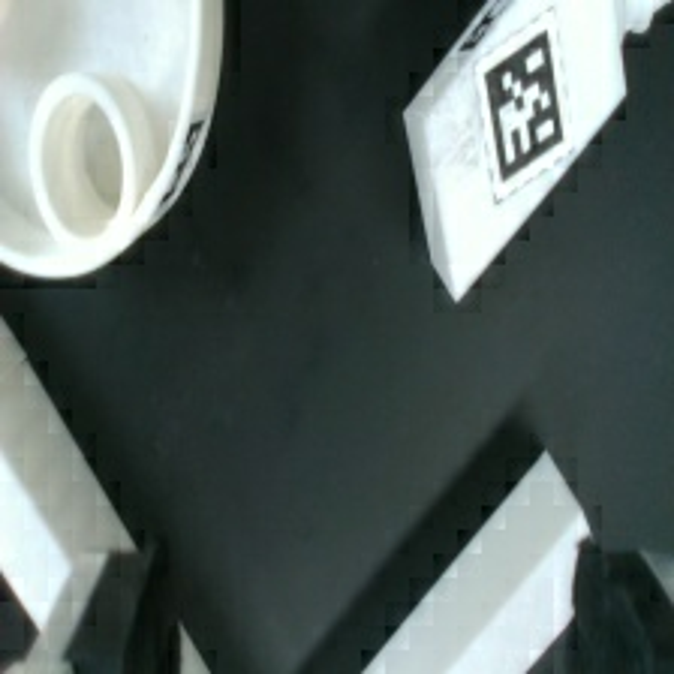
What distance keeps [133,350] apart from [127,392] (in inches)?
0.42

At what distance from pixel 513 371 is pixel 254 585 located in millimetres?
122

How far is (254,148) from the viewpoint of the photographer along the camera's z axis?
0.589ft

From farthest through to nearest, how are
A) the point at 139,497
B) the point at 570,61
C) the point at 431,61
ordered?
the point at 139,497, the point at 431,61, the point at 570,61

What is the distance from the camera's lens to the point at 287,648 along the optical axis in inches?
8.45

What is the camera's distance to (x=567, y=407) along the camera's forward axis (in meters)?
0.202

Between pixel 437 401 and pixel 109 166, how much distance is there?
5.38 inches

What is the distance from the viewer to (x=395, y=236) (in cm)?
18.7

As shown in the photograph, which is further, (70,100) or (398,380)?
(398,380)

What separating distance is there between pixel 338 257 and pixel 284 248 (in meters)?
0.021

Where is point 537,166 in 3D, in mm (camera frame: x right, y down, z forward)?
(61, -29, 150)

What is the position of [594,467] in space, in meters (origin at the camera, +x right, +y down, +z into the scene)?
(0.109, 0.033, 0.207)

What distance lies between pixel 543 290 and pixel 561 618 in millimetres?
72

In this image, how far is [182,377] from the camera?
0.193 m

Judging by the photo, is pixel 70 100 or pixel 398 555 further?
pixel 398 555

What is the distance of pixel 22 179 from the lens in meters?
0.166

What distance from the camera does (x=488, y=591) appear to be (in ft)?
0.620

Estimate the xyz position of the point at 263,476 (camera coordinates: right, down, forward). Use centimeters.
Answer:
(-3.3, 3.5, 20.1)

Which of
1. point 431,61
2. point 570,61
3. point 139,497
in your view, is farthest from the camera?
point 139,497

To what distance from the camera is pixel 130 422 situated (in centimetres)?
19.5

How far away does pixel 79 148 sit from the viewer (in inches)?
6.64

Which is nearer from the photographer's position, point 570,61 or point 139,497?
point 570,61

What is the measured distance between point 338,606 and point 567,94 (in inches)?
5.76
